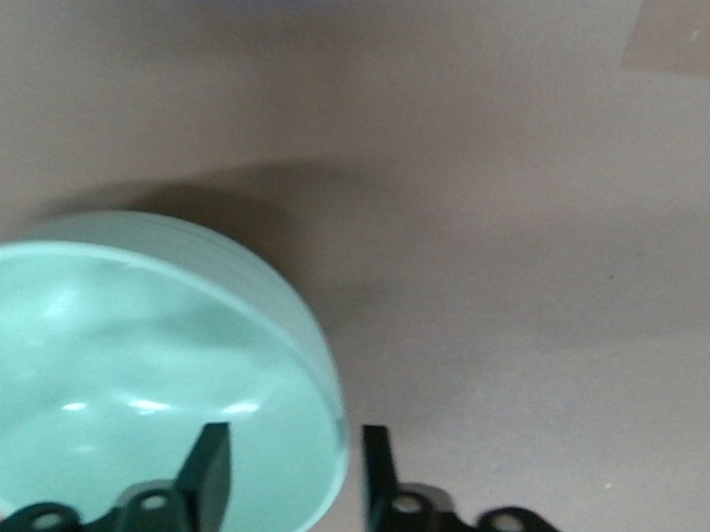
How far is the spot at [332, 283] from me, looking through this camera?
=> It's 20.1 cm away.
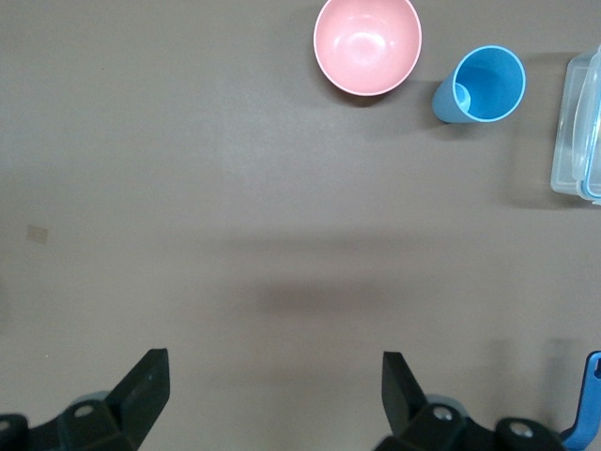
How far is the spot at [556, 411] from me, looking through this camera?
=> It's 58.0 cm away.
